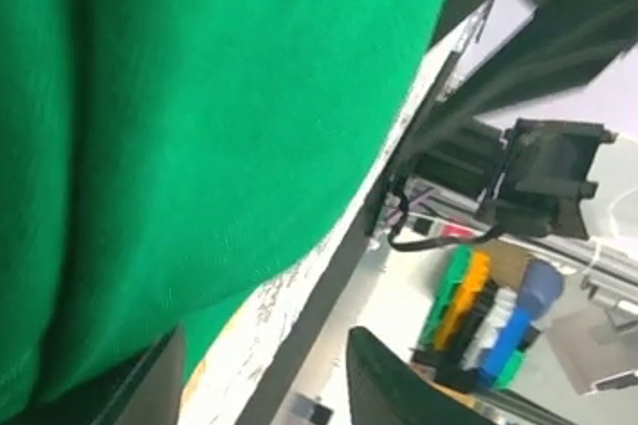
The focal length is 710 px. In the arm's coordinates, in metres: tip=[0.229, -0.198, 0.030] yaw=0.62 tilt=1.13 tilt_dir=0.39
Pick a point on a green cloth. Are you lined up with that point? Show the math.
Green cloth: pixel (87, 60)
Where the gripper would land if it went straight down: (164, 293)
Gap right in the image ~ -0.008 m
Gap up in the image ~ 0.083 m
Image right, in the arm's axes = (cos(yaw), sin(yaw)) = (cos(0.62), sin(0.62)) = (0.814, 0.581)
Image up, in the arm's axes = (-sin(yaw), cos(yaw)) = (-0.581, 0.814)
Move = gap right * image right + gap up * image up = -0.008 * (0.814, 0.581) + 0.083 * (-0.581, 0.814) = (-0.055, 0.063) m
Target = tip + move = (0.229, -0.198) + (-0.055, 0.063) = (0.174, -0.135) m
Distance to move = sqrt((-0.055)**2 + 0.063**2) = 0.084 m
Lined up (within 0.02 m)? 0.084 >= 0.02, so no
